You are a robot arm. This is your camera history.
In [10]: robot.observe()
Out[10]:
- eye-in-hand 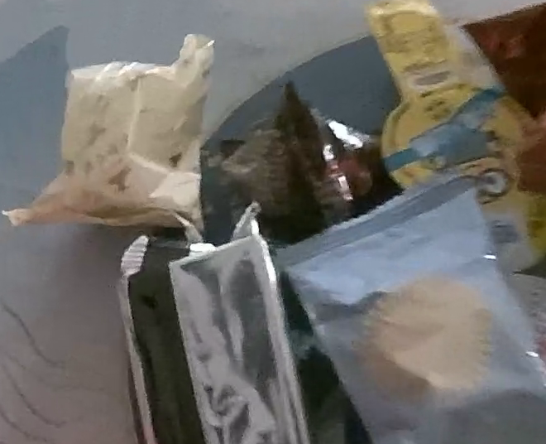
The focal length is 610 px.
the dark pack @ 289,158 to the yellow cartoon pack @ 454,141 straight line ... 5.6 centimetres
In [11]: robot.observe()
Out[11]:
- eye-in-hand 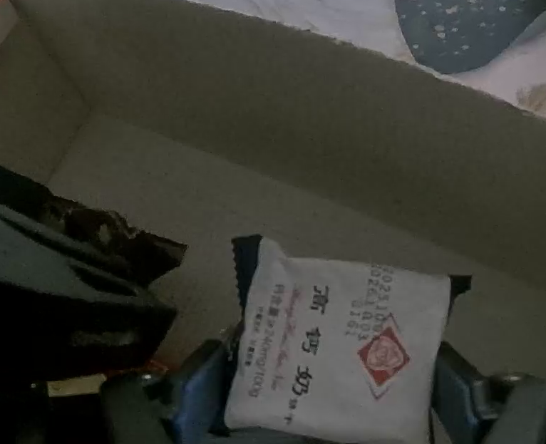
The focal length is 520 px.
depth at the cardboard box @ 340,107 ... 16.1 centimetres
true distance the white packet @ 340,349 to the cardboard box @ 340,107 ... 7.7 centimetres
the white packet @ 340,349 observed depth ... 12.1 centimetres
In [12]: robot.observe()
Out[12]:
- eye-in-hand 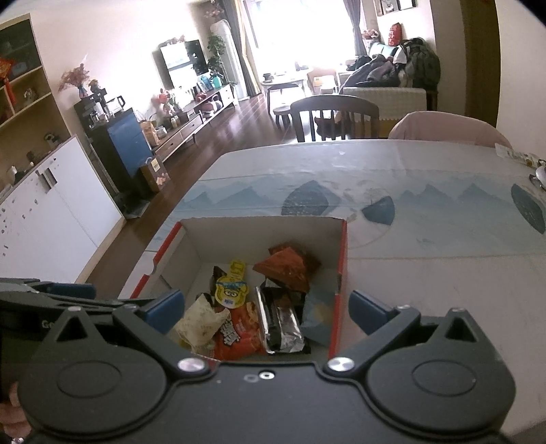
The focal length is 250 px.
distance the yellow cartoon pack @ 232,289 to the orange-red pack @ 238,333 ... 7.6 centimetres
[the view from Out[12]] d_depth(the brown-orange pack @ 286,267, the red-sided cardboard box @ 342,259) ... 4.2 centimetres
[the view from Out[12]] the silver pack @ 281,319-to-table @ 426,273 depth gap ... 5.6 centimetres
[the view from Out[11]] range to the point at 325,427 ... 11.4 centimetres
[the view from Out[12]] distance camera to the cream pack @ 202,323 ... 30.7 centimetres
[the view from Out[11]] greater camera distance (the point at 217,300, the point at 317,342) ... The point at 217,300
